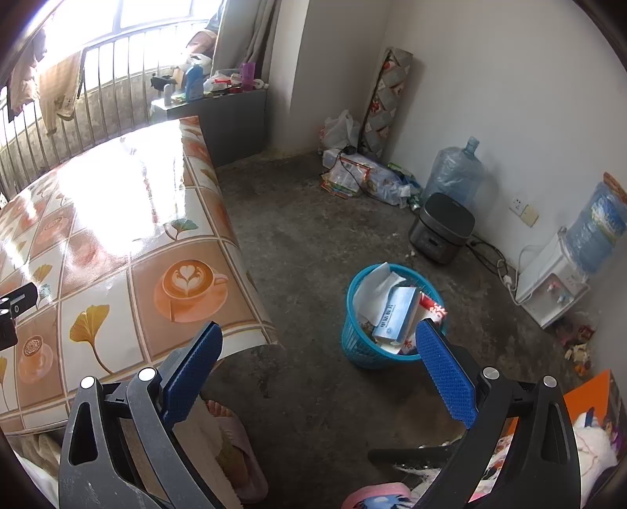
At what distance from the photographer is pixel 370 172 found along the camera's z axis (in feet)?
3.91

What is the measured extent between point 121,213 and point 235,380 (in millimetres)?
499

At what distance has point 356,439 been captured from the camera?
49.0cm

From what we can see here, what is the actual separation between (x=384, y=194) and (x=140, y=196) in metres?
1.12

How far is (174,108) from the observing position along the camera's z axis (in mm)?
757

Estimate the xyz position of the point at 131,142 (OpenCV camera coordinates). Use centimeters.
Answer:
(-39.4, -24.1, 33.8)

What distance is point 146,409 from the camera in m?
0.04

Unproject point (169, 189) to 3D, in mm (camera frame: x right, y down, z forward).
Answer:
(-191, -86, 249)

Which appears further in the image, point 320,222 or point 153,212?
point 320,222

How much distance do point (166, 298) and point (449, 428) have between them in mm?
792

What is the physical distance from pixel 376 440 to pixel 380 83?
161.0 cm

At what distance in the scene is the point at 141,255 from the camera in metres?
0.18

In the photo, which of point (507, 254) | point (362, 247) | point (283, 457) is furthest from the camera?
point (507, 254)

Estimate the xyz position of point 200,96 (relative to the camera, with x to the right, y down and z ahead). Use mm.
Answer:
(-557, -748, 823)

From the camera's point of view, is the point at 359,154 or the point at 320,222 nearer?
the point at 320,222

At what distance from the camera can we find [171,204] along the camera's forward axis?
9.11 inches

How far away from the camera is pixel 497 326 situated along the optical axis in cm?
79.2

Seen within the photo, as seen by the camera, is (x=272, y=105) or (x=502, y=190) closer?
(x=502, y=190)

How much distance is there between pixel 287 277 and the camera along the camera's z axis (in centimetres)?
78.3

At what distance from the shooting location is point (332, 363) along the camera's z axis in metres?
0.62

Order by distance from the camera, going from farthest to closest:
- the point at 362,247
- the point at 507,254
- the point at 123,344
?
the point at 507,254 → the point at 362,247 → the point at 123,344

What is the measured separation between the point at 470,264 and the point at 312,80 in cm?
126.5

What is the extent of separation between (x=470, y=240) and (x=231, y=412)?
52.46 inches
